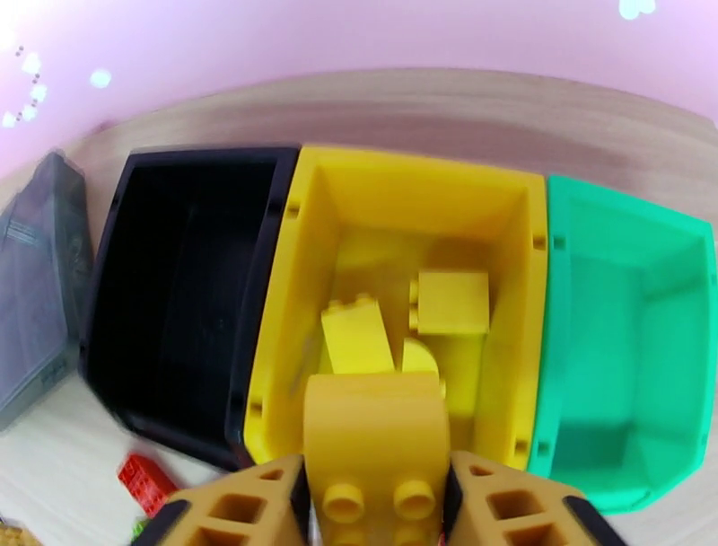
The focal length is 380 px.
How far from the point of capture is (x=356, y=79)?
0.894 ft

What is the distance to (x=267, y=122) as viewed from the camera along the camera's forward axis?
0.272 metres

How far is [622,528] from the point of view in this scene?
18.1 cm

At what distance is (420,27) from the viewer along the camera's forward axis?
228 millimetres

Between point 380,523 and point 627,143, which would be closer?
point 380,523

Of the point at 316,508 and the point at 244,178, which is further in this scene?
the point at 244,178

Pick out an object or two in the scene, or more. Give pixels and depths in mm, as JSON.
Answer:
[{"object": "yellow bin", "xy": [409, 184], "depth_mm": 179}]

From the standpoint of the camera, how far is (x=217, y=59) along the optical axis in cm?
25.0

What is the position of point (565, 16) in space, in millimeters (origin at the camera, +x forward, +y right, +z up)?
(191, 145, 196)

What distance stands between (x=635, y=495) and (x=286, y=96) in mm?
382

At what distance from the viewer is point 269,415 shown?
153 millimetres

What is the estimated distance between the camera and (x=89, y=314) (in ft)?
0.557

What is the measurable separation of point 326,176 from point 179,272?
0.143 metres

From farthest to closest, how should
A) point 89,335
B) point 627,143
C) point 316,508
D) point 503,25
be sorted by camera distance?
point 627,143 → point 503,25 → point 89,335 → point 316,508

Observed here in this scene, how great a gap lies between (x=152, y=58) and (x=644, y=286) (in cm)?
42.6

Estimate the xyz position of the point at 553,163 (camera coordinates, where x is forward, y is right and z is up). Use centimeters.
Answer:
(24.2, 13.4, 8.6)

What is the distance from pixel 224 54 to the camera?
24.5 cm

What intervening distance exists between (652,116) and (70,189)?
1.787 feet
